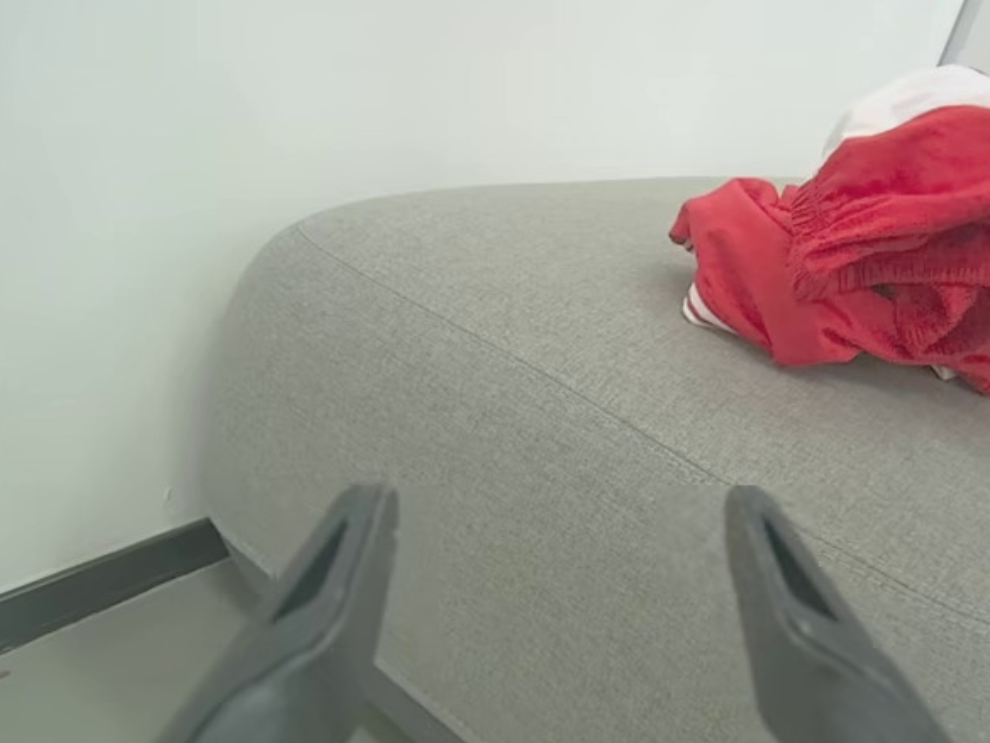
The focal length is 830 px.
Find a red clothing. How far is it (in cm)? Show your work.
Pixel: (882, 263)
Opposite edges: (894, 362), (931, 110)
Size in pixels = √((931 − 894)² + (362 − 110)²) = 255 px
Actual size ≈ 12.0 cm
Depth = focal length × actual size ÷ size in pixels = 830 × 12.0 ÷ 255 = 39.1 cm
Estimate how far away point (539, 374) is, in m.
0.42
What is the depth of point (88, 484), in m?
0.58
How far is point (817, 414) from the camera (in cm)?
41.1
